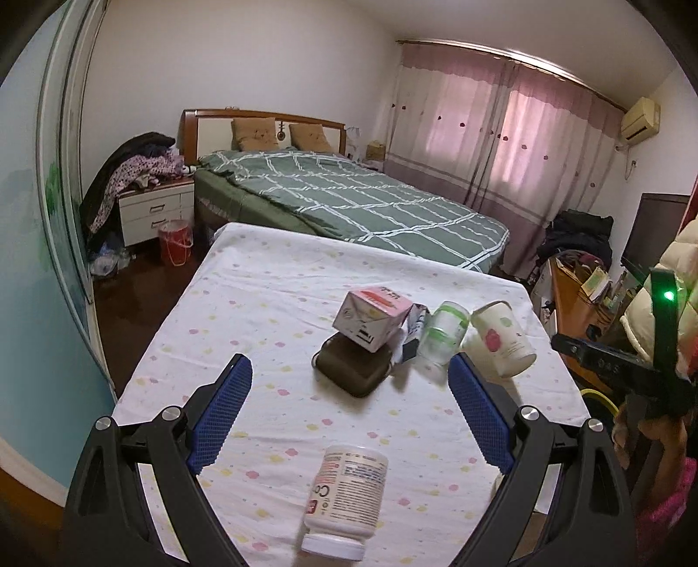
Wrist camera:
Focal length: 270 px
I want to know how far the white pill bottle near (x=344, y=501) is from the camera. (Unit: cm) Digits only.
12.4
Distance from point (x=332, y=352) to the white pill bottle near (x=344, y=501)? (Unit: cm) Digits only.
14.5
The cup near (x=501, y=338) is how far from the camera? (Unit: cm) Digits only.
27.1
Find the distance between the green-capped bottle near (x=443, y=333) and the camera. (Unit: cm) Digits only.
28.2
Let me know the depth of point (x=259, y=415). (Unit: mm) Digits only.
206
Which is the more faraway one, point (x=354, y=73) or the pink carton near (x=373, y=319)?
point (x=354, y=73)
